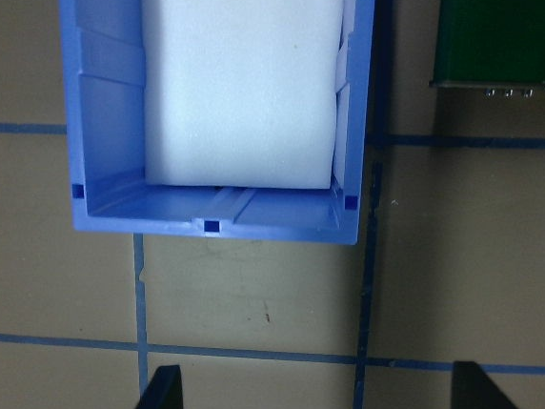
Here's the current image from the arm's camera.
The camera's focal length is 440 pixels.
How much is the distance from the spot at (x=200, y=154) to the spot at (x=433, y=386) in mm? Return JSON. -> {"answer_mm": 345}
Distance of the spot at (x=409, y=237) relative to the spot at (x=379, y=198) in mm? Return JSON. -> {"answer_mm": 50}
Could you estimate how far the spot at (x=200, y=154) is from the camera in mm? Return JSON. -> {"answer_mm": 405}
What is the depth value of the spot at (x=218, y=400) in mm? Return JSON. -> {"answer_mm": 497}
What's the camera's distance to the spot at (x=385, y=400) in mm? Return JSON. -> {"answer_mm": 475}
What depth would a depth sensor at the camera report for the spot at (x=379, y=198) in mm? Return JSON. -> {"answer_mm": 430}
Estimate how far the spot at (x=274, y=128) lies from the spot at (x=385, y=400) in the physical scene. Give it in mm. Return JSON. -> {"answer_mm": 318}
